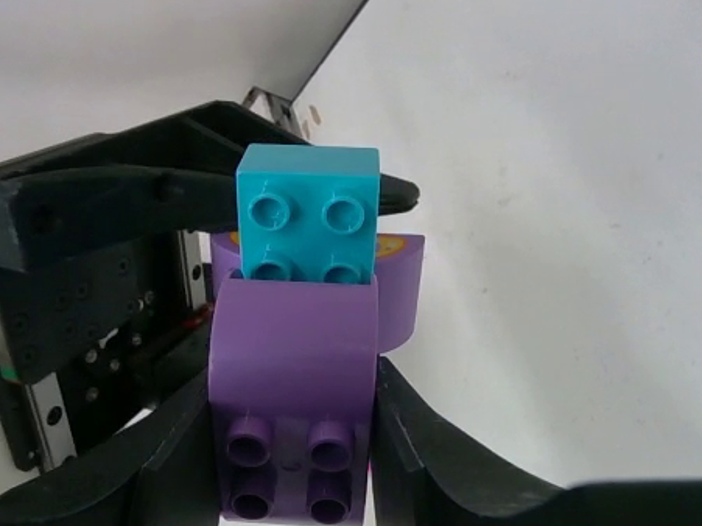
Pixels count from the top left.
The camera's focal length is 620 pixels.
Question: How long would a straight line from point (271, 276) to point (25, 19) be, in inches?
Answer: 23.4 inches

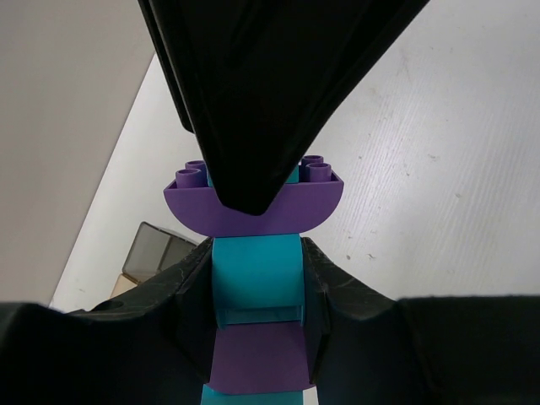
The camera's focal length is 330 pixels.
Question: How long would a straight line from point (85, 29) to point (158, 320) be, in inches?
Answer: 24.0 inches

